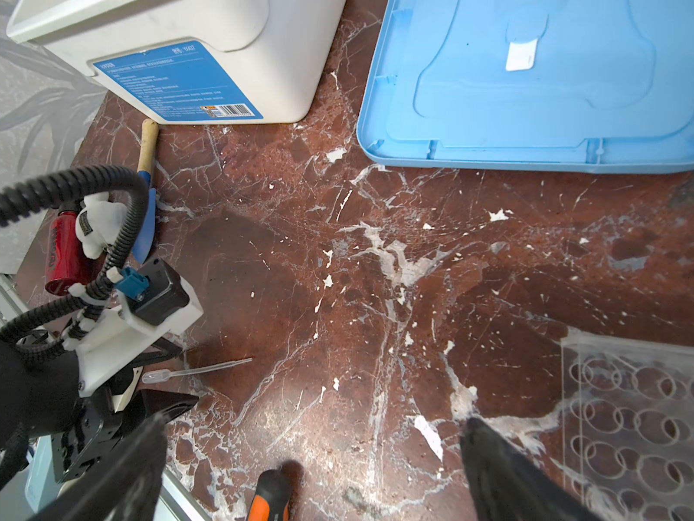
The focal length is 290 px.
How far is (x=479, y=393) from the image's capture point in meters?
0.21

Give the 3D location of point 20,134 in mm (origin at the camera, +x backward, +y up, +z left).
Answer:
(-469, 219, 604)

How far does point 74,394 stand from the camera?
175 millimetres

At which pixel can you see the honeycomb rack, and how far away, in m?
[647, 415], 0.185 m

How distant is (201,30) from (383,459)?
0.34m

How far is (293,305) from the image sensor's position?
0.897 ft

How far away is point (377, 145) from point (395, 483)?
26.0cm

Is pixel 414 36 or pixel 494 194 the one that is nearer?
pixel 494 194

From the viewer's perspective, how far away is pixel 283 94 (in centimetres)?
29.2

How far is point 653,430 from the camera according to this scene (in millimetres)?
183

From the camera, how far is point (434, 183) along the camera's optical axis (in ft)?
0.86

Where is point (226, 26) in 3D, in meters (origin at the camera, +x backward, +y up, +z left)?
(-0.220, 0.171, 0.095)

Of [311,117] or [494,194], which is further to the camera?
[311,117]

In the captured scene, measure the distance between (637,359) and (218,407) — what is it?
31.1cm

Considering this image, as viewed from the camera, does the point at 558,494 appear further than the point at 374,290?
No

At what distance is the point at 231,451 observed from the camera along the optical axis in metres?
0.25

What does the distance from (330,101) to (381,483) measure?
33.5cm

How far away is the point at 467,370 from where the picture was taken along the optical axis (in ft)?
0.71
